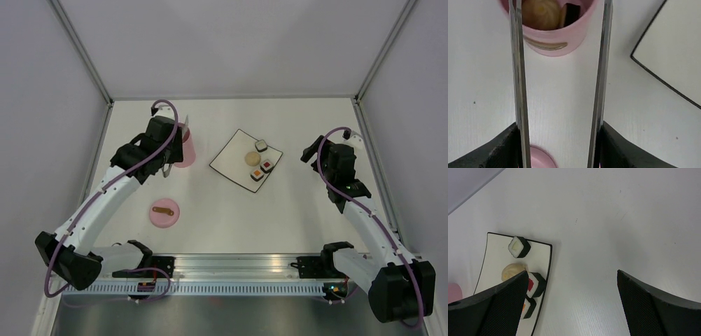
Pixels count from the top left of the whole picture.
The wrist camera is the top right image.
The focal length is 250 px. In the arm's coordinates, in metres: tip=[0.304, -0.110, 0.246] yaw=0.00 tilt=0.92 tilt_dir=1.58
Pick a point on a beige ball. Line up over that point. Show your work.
Beige ball: pixel (539, 10)
Going straight down, the gripper lands at: (561, 113)
Offset right in the picture ≈ -0.029 m
Offset up in the picture ≈ 0.147 m
Picture right, in the arm's axes = (cos(yaw), sin(yaw)) = (cos(0.00), sin(0.00)) = (1.000, 0.000)
Picture up, in the arm's axes = (-sin(yaw), cos(yaw)) = (0.000, 1.000)
Move = offset right × picture right + offset up × picture up = -0.029 × (1.000, 0.000) + 0.147 × (0.000, 1.000) = (-0.029, 0.147) m
Goal = tip + move = (0.304, -0.110) + (-0.029, 0.147) = (0.275, 0.037) m
Distance to move = √((-0.029)² + 0.147²) = 0.150 m
Lined up before moving (within 0.02 m)? 0.150 ≥ 0.02, so no
